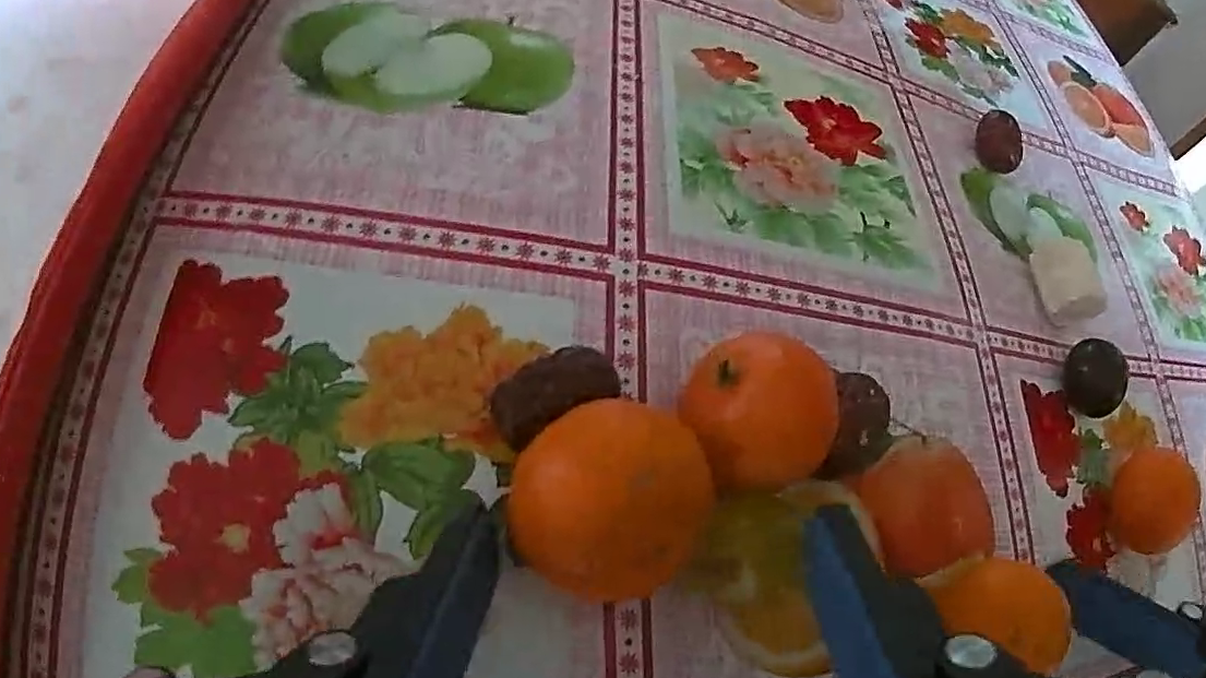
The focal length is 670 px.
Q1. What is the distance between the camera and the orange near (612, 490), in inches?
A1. About 4.1in from the camera.

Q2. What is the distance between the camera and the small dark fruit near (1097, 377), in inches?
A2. About 7.6in from the camera.

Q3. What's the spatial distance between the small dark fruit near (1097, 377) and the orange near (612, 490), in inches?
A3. roughly 7.2in

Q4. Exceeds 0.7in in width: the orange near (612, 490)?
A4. yes

